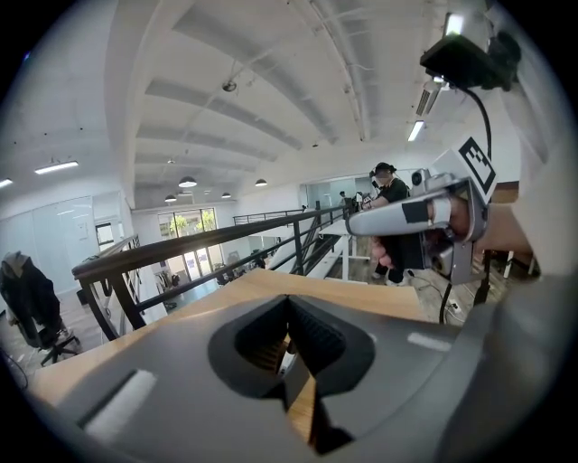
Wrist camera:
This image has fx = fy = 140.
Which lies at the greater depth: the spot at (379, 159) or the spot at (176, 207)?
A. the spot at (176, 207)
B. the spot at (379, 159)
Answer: A.
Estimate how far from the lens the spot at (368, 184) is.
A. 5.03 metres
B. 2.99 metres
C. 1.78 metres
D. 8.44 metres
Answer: A.
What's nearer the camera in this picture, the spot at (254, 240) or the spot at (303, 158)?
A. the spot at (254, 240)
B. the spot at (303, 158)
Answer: B.
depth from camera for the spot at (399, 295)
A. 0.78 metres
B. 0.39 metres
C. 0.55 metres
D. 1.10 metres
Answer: B.
